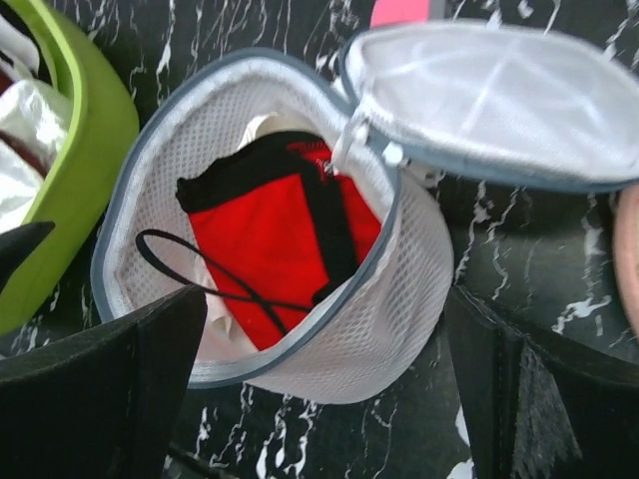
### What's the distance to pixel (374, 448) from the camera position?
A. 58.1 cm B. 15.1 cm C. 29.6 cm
C

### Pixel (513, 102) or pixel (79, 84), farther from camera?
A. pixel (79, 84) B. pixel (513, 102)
A

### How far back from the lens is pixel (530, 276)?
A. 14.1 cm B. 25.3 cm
B

